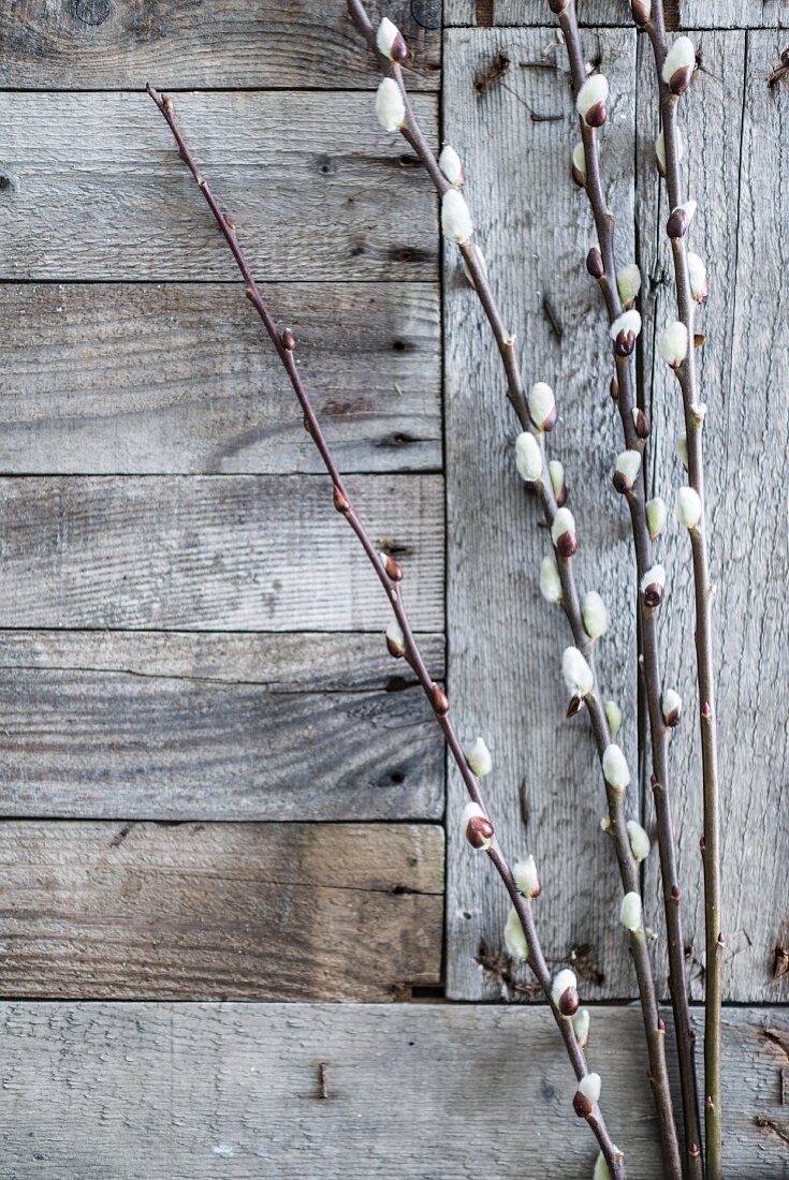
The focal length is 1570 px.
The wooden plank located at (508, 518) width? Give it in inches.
3.7 in

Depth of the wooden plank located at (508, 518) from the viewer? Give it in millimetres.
860 mm

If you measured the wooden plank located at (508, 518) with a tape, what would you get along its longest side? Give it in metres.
0.516 m

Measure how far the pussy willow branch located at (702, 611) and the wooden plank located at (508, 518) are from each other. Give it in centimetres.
12.2 cm

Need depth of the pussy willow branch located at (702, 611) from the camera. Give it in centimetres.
80.1 cm

